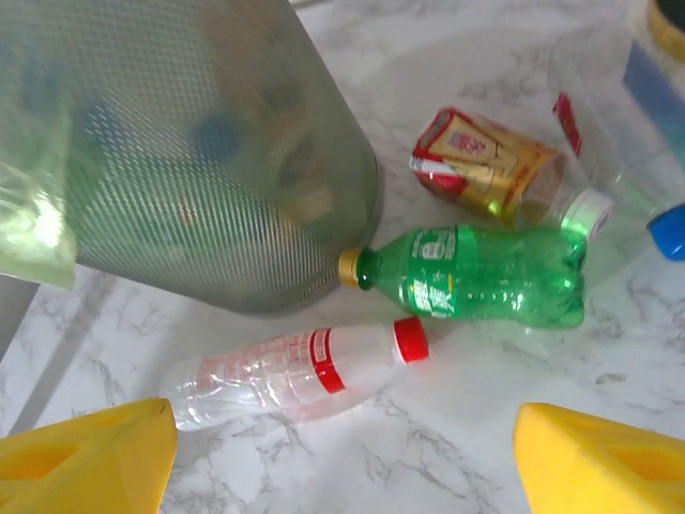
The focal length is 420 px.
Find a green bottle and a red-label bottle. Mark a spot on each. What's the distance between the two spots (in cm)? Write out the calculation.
Green bottle: pixel (487, 276), depth ≈ 24.7 cm
Red-label bottle: pixel (482, 166), depth ≈ 27.4 cm
Difference across the image ≈ 7.1 cm
Depth difference = 27.4 - 24.7 = 2.7 cm
Straight-line distance = √(difference across the image² + depth difference²) = √(7.1² + 2.7²) = 7.6 cm
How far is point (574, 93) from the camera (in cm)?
27.4
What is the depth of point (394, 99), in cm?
41.1
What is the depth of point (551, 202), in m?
0.265
